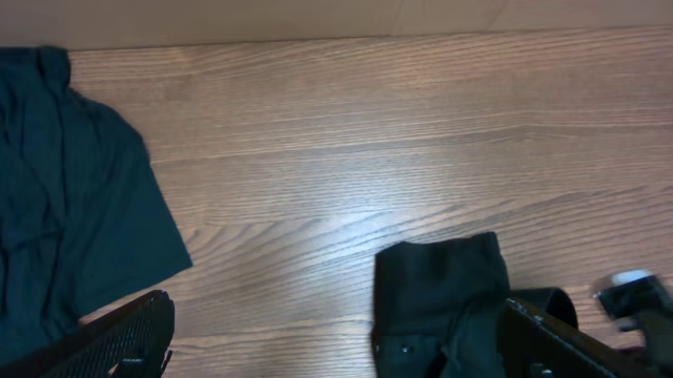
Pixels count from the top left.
Is the black garment at (92,246) on the left or right of the gripper as seen in the photo?
=> Relative to my fingers, the black garment at (92,246) is on my left.
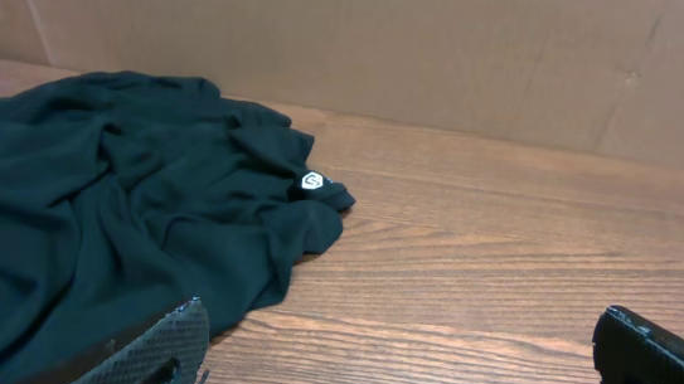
Is the black garment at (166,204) on the left or right of the gripper as seen in the photo?
=> Relative to my fingers, the black garment is on my left.
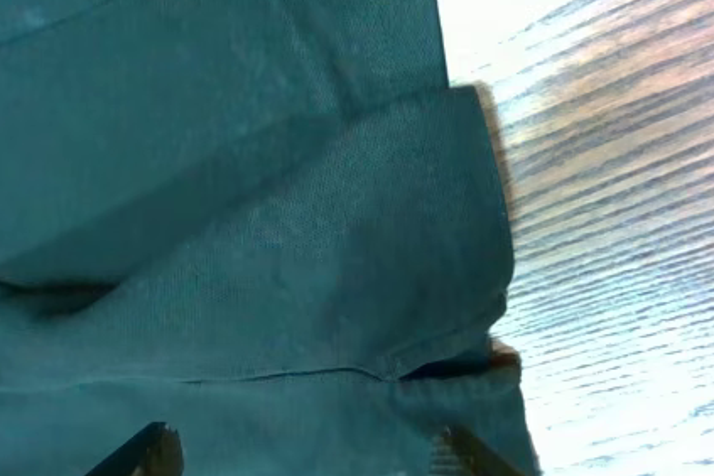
Is the black garment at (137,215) on the left or right of the gripper as seen in the photo?
=> Relative to my fingers, the black garment is on my left.
